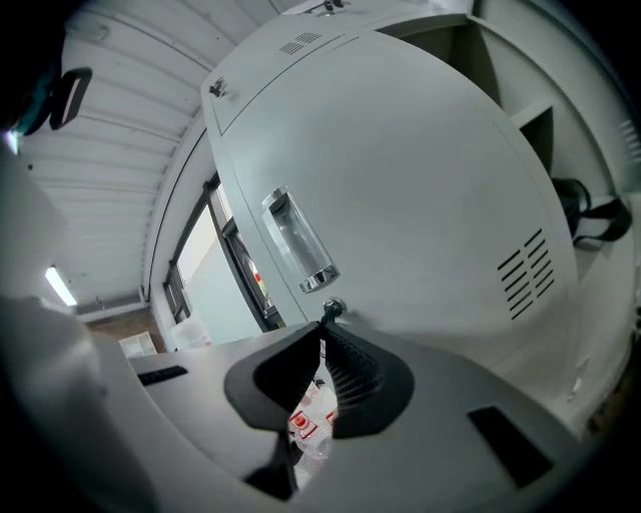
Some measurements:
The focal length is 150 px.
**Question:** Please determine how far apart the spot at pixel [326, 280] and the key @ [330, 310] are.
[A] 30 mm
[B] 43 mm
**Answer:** A

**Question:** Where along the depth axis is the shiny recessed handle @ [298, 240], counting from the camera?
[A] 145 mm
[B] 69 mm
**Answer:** A

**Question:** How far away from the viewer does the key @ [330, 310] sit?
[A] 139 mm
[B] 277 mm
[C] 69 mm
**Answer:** A

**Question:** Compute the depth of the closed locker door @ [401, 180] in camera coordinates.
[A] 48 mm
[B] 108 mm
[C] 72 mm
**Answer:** B

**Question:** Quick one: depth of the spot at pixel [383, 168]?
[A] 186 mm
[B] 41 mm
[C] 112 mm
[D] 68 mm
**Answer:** C

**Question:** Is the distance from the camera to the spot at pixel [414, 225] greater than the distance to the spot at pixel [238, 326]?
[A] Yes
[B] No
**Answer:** B

